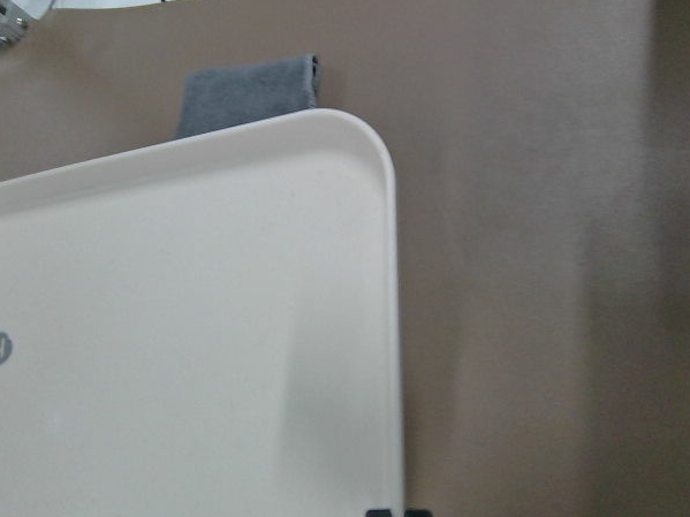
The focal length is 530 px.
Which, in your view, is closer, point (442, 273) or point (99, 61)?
point (442, 273)

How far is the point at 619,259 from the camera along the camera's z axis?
11.68 inches

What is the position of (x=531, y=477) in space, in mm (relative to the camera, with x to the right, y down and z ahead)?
(98, 114, 279)

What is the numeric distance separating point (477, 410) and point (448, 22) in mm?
271

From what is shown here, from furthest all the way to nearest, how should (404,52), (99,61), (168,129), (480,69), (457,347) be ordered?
1. (99,61)
2. (168,129)
3. (404,52)
4. (480,69)
5. (457,347)

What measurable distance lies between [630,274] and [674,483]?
10.6 centimetres

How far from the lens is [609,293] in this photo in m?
0.29

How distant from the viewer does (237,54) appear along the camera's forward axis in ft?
1.47

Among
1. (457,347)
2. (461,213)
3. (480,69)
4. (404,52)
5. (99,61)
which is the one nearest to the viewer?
(457,347)

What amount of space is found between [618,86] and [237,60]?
291mm

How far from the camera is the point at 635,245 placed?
296mm

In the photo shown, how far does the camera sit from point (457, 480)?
29.0 cm

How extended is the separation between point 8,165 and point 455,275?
43.8cm

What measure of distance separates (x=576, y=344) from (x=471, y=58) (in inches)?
8.14

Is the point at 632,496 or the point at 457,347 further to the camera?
the point at 457,347

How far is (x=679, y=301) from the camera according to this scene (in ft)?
0.92

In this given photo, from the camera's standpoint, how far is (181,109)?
1.427ft

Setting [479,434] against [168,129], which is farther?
[168,129]

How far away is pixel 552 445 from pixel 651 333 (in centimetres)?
7.9

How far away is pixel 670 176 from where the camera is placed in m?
0.30

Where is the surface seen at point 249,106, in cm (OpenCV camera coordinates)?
(-7.4, -11.7, 41.0)

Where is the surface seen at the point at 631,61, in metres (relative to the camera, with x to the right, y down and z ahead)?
(0.180, -0.124, 0.329)

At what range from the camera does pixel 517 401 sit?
292 mm
